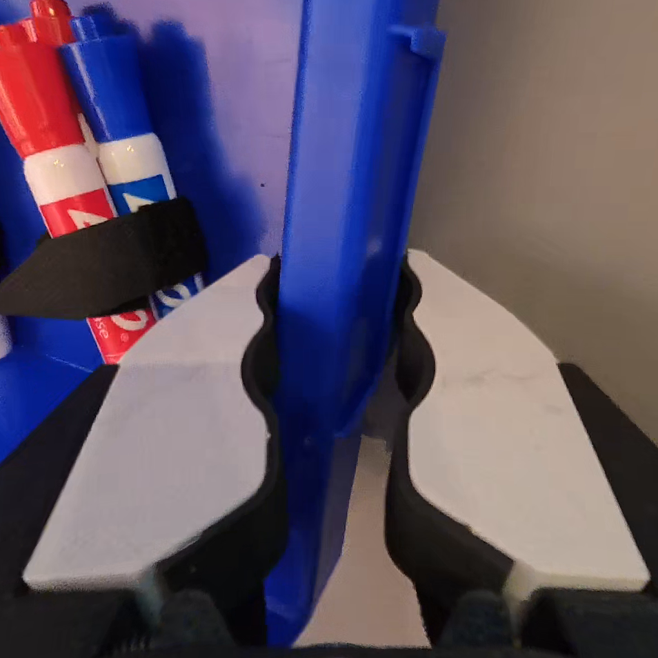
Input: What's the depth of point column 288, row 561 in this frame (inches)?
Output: 5.2 in.
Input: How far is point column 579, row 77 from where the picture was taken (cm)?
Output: It's 11.4 cm away.
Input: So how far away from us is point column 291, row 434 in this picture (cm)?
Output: It's 12.0 cm away.
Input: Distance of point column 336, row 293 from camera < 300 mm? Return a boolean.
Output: True
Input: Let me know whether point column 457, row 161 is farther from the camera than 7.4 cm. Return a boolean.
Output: True
